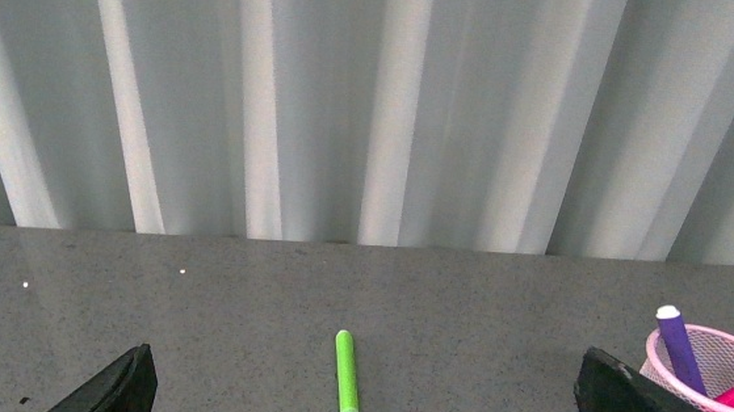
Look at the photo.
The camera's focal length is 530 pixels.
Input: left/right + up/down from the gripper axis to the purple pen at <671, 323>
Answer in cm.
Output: You'd move 25.6cm to the right and 16.4cm down.
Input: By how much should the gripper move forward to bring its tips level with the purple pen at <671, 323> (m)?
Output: Still 0.231m.
